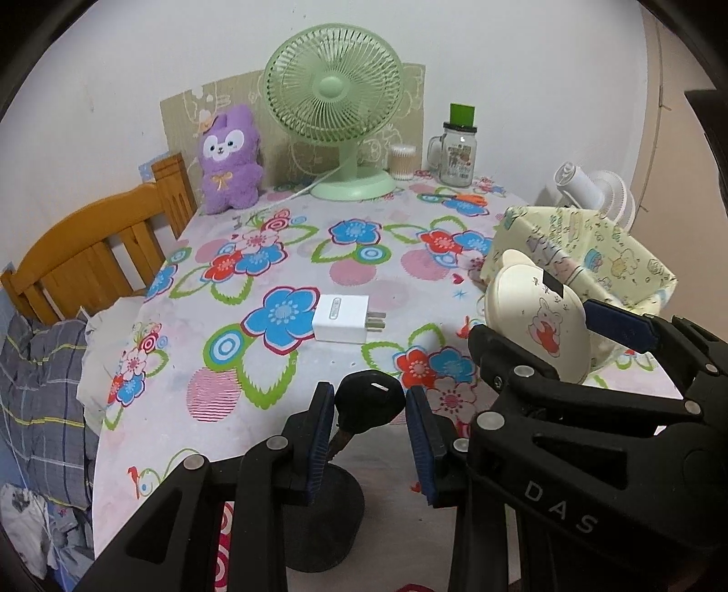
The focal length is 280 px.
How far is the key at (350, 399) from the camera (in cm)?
13.0
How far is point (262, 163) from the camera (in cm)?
52.7
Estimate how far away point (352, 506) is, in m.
0.134
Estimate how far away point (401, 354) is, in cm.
23.7
